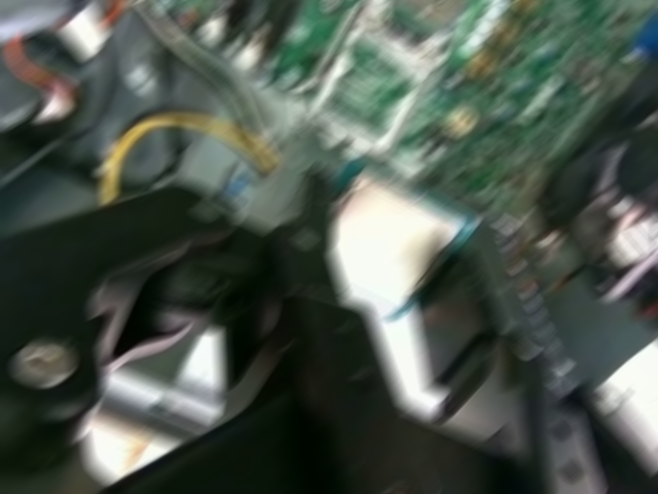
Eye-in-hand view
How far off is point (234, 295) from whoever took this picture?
111 mm.

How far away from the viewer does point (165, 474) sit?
63 mm.

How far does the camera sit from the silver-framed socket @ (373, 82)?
310 mm.

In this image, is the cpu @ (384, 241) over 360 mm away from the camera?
No.

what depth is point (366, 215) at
147 mm.

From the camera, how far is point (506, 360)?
115 mm.

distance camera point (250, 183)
354 mm.

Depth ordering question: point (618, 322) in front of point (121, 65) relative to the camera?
Yes.

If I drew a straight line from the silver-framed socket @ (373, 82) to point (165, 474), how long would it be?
276 mm.

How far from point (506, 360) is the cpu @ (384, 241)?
49 mm.

